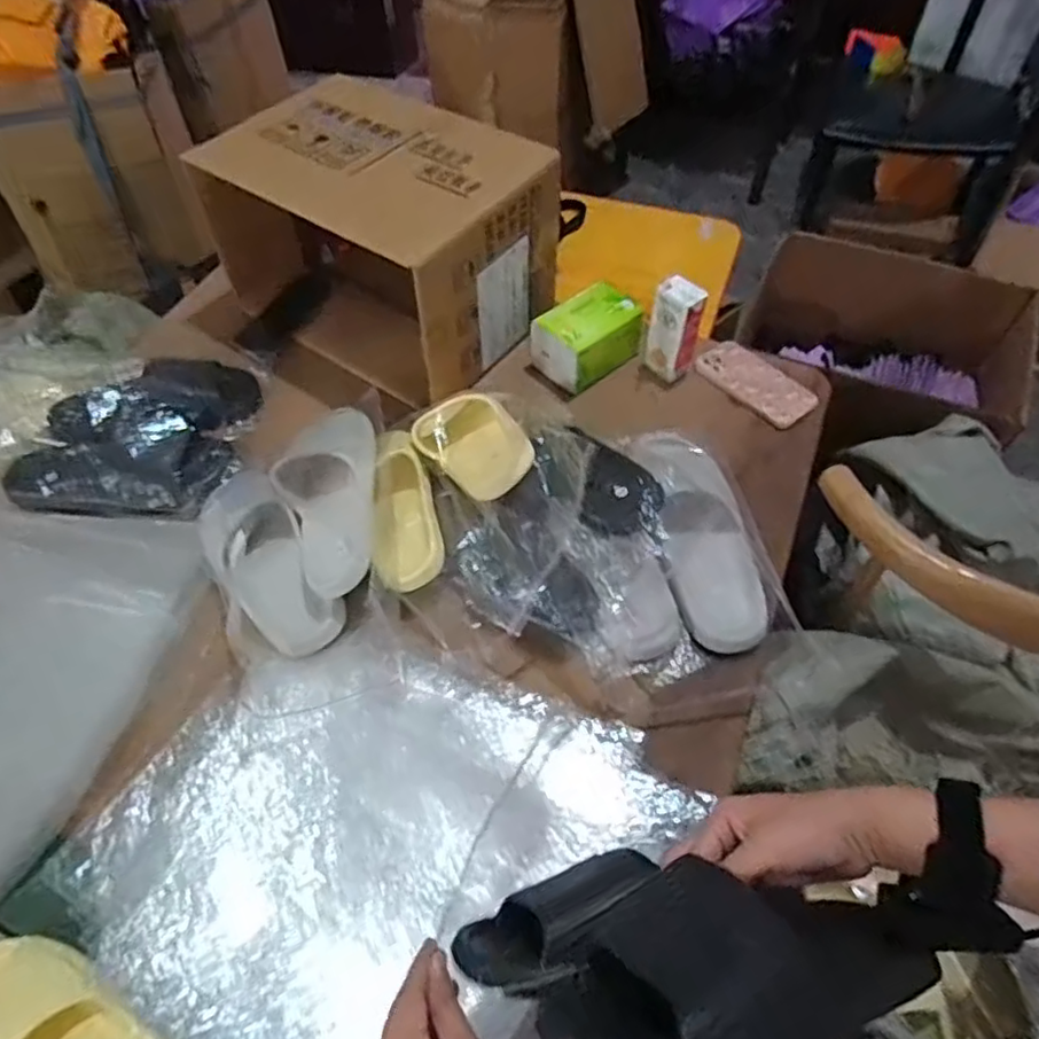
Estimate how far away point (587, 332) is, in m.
0.94
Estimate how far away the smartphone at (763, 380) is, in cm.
98.0
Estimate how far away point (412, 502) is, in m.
0.78
